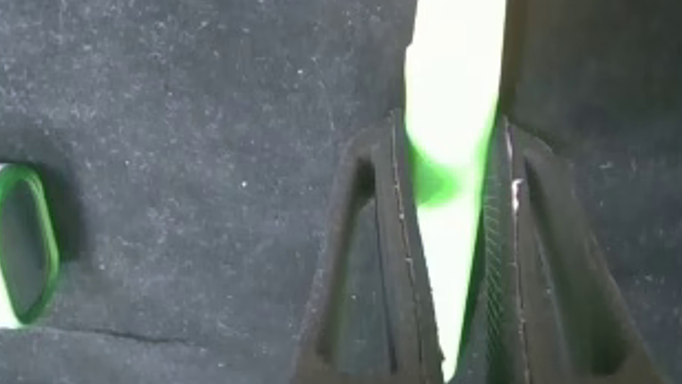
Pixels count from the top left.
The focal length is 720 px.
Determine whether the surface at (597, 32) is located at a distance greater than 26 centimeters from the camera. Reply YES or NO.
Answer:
NO
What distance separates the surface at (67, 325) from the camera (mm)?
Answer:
About 162 millimeters
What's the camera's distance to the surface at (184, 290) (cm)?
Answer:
About 15.3 centimeters
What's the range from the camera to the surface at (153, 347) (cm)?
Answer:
About 16.4 centimeters
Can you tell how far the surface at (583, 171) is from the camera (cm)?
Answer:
About 12.7 centimeters
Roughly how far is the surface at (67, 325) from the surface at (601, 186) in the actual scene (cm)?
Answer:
About 11.7 centimeters
